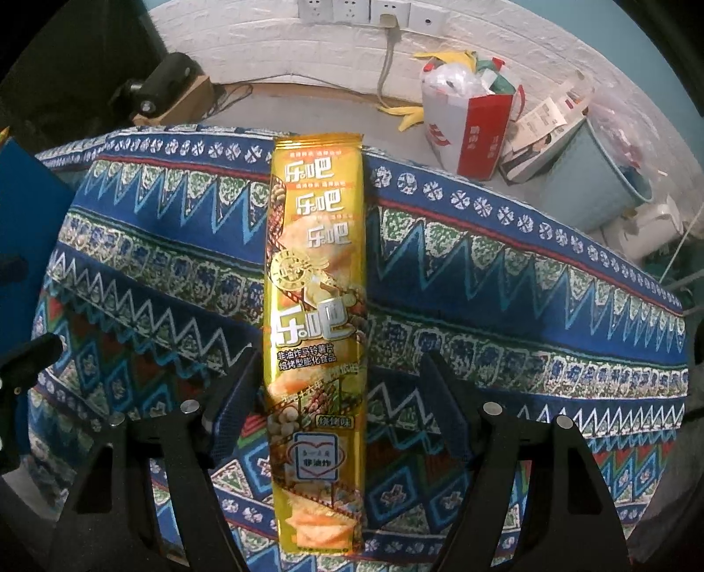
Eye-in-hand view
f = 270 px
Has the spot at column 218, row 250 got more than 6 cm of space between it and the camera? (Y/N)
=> Y
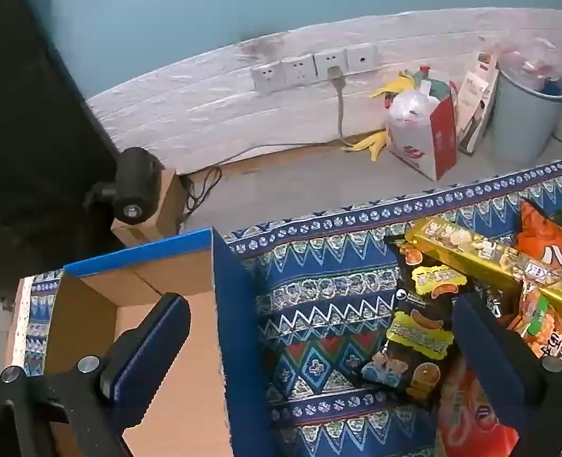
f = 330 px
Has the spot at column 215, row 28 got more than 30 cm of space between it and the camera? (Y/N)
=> Y
